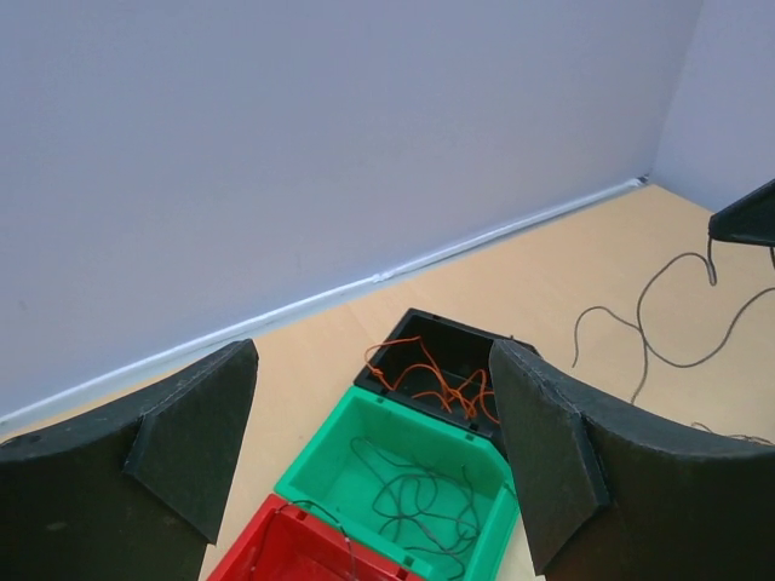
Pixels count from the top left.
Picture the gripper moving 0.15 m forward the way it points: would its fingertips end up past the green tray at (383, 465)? yes
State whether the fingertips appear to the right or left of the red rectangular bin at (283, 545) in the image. right
